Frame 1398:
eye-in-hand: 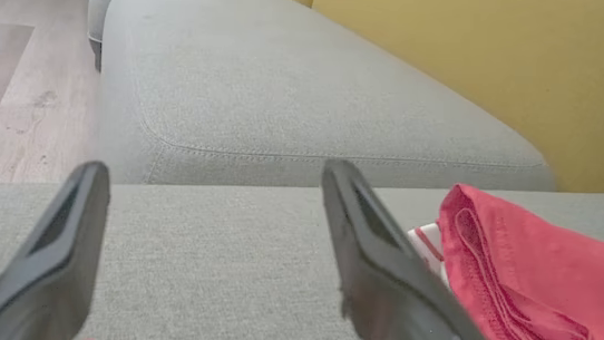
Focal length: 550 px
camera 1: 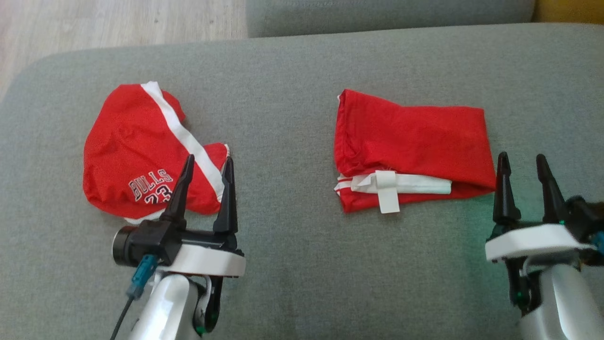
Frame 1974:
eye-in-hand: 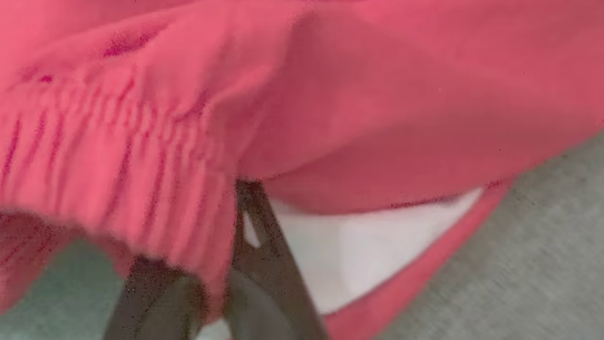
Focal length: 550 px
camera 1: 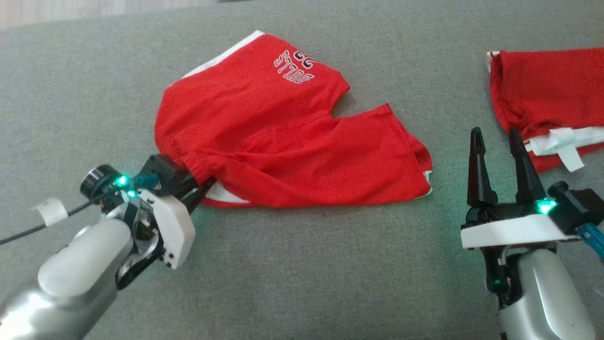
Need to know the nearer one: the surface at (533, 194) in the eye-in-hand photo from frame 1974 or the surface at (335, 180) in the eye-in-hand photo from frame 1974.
That's the surface at (335, 180) in the eye-in-hand photo from frame 1974.

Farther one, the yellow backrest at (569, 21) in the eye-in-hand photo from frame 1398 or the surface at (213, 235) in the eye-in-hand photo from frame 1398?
The yellow backrest at (569, 21) in the eye-in-hand photo from frame 1398 is farther.

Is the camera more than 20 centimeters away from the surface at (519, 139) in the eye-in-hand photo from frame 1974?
No.

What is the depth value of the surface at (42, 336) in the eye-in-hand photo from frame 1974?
Roughly 11.5 centimeters from the viewpoint.

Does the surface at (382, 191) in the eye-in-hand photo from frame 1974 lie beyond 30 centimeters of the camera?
No.

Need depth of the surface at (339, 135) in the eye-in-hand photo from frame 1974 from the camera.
Depth: 11.1 centimeters.

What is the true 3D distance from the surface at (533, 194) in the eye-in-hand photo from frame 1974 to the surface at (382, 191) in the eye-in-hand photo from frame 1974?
They're about 4.0 centimeters apart.

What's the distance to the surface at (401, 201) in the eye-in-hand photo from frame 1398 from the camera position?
45.8 centimeters, roughly.

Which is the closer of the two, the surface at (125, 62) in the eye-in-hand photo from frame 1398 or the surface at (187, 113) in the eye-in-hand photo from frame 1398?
The nearer one is the surface at (187, 113) in the eye-in-hand photo from frame 1398.

